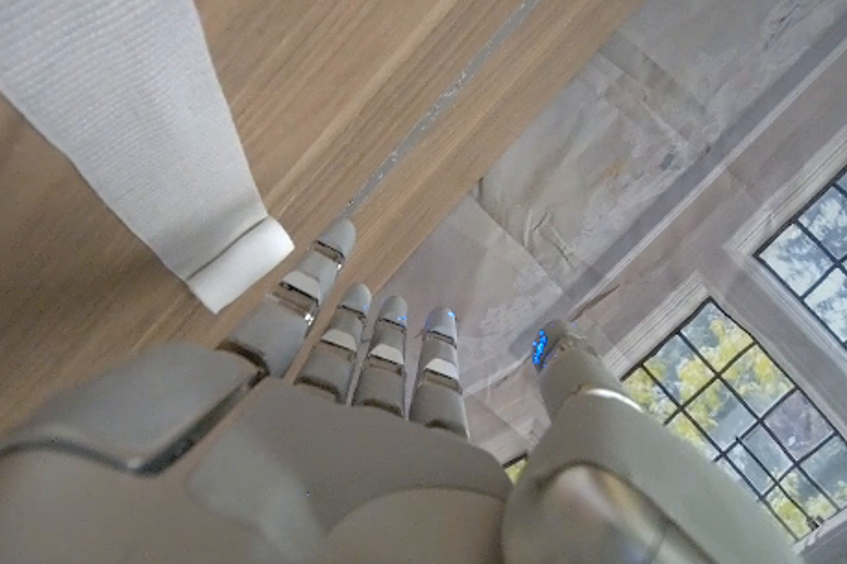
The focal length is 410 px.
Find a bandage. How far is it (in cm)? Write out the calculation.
Position in the image: (106, 80)
Edge pixels: (52, 143), (195, 8)
Span in the image = √((195 − 52)² + (143 − 8)²) = 197 px
Actual span ≈ 5.4 cm
Distance = focal length × actual span ÷ span in the image = 410 × 5.4 ÷ 197 = 11.2 cm
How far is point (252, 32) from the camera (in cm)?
14.0
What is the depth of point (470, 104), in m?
0.334
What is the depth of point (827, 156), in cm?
47.3
